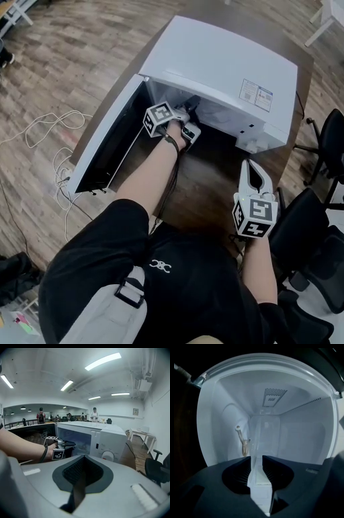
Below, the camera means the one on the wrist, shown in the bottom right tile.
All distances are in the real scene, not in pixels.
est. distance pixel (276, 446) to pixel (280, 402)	27.3 cm
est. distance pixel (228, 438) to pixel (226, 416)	4.1 cm
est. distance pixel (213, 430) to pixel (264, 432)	28.7 cm
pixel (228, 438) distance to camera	8.5 cm
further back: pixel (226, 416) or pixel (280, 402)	pixel (280, 402)
